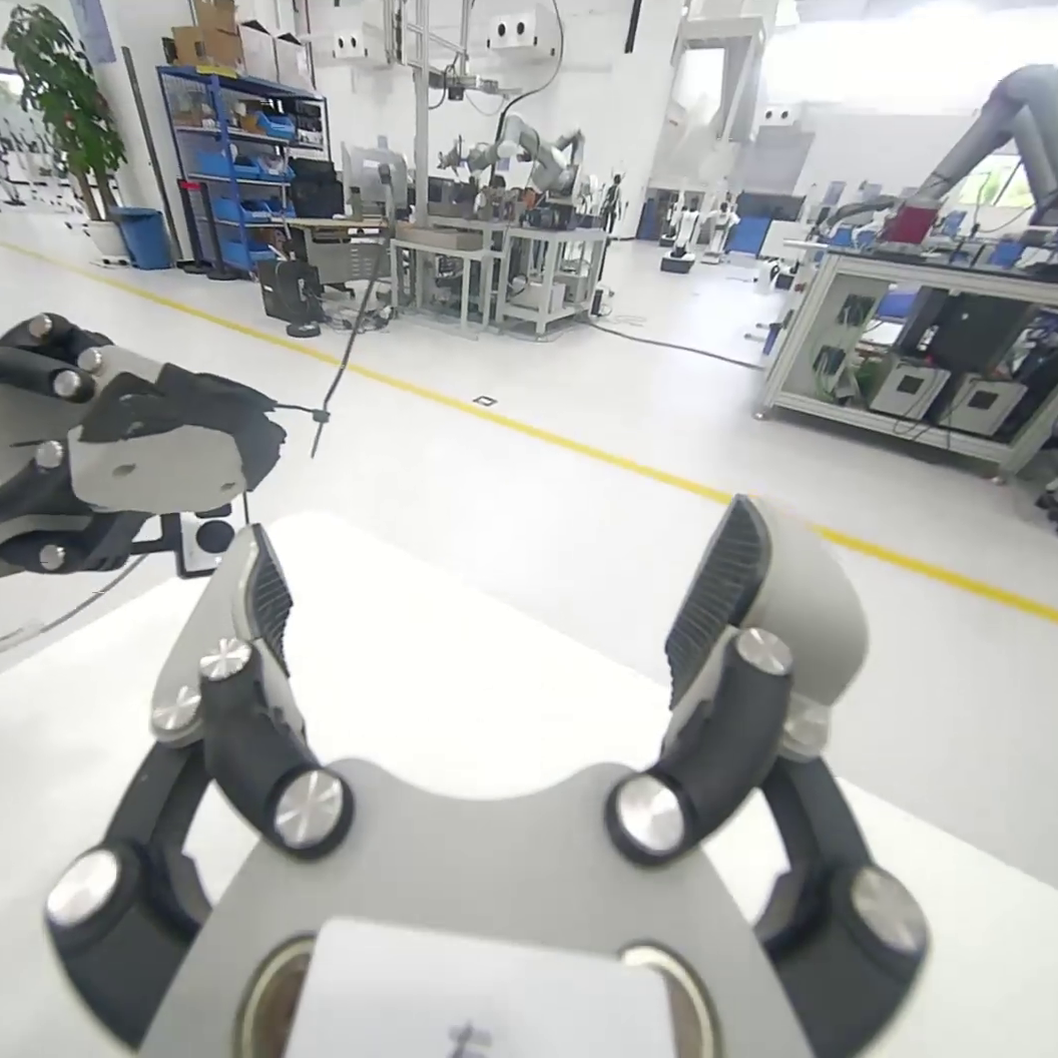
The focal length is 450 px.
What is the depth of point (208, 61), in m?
3.557
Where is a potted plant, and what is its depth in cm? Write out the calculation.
Location: (50, 60)
Opposite edges: (46, 123), (104, 97)
Size in pixels = sqrt((104 - 46)**2 + (123 - 97)**2) = 64 px
True size ~ 49.9 cm
Distance = focal length * true size / size in pixels = 450 * 49.9 / 64 = 350.9 cm
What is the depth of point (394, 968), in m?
0.044
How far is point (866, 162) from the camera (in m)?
4.243
